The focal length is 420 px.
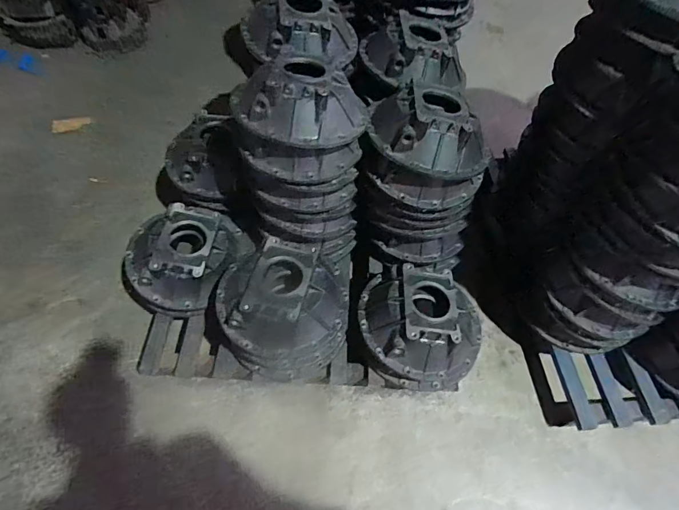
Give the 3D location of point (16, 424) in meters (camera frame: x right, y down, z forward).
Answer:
(-1.049, 0.551, 1.351)

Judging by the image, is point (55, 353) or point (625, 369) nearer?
point (625, 369)

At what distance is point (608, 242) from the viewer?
105.0 centimetres

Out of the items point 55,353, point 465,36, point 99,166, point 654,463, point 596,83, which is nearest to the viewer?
point 596,83

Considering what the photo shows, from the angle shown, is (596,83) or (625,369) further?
(625,369)

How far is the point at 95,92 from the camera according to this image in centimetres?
236.5

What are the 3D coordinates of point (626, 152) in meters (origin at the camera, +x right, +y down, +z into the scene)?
(0.654, -0.232, 0.946)

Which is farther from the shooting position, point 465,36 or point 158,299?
point 465,36

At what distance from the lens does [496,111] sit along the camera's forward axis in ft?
6.891

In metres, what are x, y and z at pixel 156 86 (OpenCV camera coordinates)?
(-1.116, -1.026, 2.531)

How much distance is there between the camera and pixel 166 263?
128.1 centimetres

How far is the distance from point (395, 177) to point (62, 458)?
1342 mm

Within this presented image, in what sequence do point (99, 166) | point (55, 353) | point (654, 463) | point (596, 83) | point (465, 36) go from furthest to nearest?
1. point (465, 36)
2. point (99, 166)
3. point (55, 353)
4. point (654, 463)
5. point (596, 83)

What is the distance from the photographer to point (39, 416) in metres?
1.371

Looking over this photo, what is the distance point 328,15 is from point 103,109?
175.2cm

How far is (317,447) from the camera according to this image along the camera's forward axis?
1.336 metres

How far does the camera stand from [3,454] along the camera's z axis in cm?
130.0

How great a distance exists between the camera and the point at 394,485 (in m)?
1.311

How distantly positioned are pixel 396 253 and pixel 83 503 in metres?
1.228

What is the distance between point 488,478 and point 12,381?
159.3 centimetres

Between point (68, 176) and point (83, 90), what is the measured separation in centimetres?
67.3

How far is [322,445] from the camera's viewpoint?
1342mm

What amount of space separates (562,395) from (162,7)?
275.0cm
